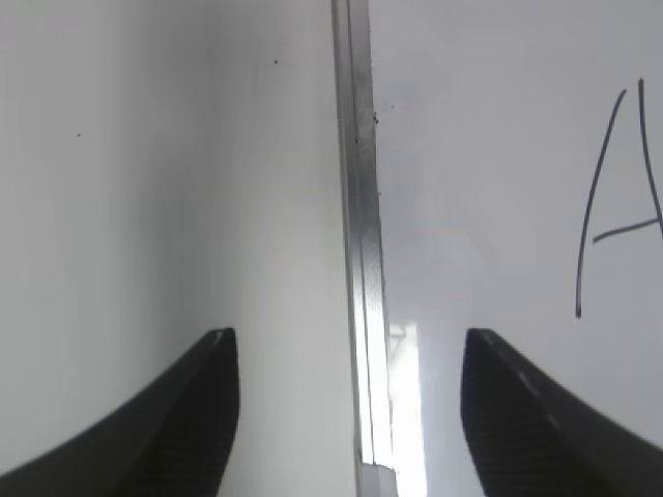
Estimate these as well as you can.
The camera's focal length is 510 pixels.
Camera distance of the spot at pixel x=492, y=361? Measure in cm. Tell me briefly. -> The spot at pixel x=492, y=361 sits about 9.7 cm away.
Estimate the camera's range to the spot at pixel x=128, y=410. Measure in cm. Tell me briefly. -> Close to 8.4 cm.
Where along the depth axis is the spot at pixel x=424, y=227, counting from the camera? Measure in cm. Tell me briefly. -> The camera is 27.4 cm from the spot at pixel x=424, y=227.
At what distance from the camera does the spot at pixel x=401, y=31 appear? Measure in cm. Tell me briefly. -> The spot at pixel x=401, y=31 sits about 27.0 cm away.
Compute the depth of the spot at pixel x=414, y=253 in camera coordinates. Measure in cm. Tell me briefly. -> Looks like 27.4 cm.
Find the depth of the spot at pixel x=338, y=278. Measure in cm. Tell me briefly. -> 27.7 cm, roughly.
